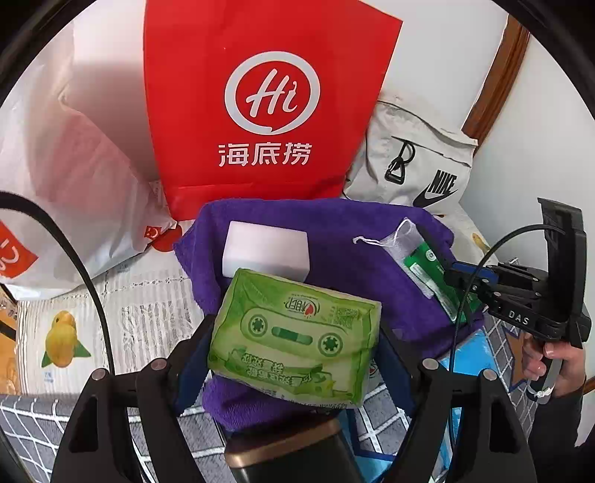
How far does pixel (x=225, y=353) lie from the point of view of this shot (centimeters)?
9.1
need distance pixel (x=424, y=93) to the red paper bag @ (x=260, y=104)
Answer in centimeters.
42.1
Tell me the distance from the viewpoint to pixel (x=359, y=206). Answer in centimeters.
29.0
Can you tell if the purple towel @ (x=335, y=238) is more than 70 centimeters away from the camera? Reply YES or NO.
NO
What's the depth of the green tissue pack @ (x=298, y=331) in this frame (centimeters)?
9.3
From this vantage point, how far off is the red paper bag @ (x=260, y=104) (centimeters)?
16.8
